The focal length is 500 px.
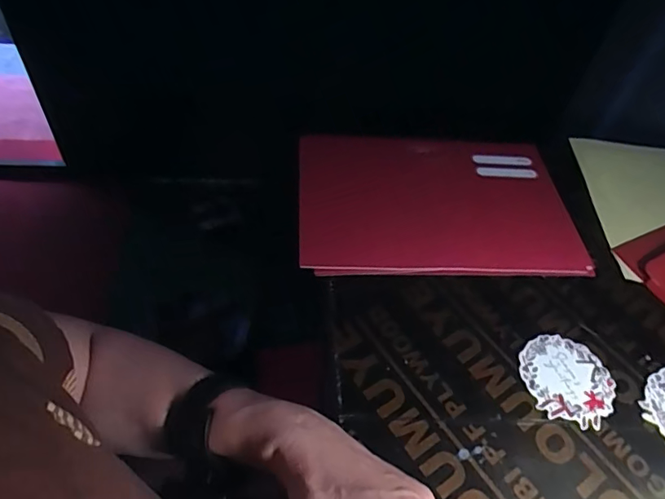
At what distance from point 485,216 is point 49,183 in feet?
4.628

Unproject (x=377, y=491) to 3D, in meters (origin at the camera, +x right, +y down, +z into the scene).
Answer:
(0.024, 0.128, 0.263)

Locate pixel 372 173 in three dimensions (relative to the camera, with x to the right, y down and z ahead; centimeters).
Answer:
(4.1, -7.9, 51.6)

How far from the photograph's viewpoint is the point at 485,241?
47.4cm

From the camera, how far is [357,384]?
0.379 meters

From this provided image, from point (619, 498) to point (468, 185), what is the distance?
30.7 centimetres

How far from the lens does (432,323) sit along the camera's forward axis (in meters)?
0.420

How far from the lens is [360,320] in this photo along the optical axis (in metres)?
0.408

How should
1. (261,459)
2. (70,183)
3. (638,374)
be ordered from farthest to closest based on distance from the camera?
(70,183) → (638,374) → (261,459)

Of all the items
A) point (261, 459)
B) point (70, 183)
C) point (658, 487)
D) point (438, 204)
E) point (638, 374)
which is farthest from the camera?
point (70, 183)

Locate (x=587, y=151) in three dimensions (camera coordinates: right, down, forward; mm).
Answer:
(305, -117, 592)

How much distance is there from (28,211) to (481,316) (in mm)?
1516

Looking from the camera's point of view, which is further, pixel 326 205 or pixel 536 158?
pixel 536 158

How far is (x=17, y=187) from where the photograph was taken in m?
1.493

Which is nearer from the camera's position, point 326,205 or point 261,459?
point 261,459

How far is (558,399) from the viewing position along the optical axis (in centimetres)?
38.4

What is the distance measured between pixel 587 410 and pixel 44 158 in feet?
5.110

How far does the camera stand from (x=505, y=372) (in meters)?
0.396

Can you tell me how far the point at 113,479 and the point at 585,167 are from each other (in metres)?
0.555

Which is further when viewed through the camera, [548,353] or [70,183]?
[70,183]

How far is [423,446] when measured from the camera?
0.353 meters

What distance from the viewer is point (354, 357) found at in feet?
1.286

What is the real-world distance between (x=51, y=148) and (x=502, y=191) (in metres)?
1.414
